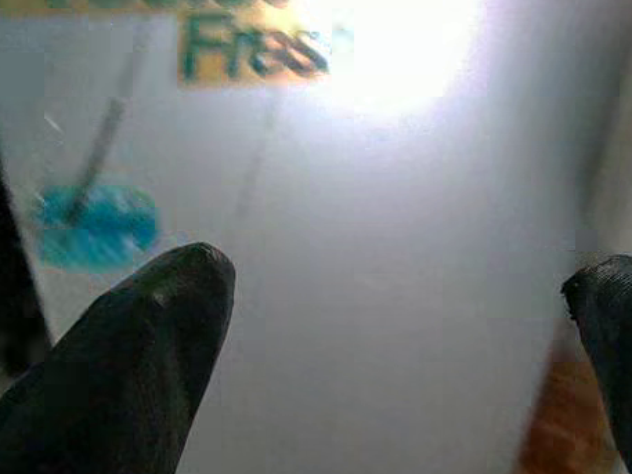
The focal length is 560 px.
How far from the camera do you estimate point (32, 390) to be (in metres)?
0.06

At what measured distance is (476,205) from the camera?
0.41 m

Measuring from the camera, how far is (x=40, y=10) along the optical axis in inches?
10.67

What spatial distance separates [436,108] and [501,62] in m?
0.05

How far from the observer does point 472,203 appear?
1.329 ft

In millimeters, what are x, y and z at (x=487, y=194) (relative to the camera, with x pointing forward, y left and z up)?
(405, -127, 31)

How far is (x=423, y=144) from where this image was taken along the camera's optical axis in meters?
0.37

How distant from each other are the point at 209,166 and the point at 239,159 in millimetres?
18

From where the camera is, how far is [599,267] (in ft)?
0.31

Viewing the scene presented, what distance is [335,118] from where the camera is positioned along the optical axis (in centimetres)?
33.9

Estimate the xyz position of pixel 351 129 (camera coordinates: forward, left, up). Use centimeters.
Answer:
(34.6, -2.2, 6.7)

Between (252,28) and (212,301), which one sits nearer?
(212,301)

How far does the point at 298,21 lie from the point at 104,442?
0.28 m

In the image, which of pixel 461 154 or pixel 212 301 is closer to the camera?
pixel 212 301

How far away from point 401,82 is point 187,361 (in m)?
0.29

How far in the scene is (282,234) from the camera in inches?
14.53

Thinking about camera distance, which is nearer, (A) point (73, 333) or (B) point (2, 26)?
(A) point (73, 333)

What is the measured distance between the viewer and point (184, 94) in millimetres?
305

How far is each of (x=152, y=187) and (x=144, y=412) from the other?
0.885ft

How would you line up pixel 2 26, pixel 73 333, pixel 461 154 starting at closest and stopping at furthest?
pixel 73 333
pixel 2 26
pixel 461 154

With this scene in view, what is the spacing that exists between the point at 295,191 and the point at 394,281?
0.12 metres

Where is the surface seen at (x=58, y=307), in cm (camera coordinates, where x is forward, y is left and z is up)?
(34.6, 15.6, -4.3)

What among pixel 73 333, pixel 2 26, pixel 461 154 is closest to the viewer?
pixel 73 333
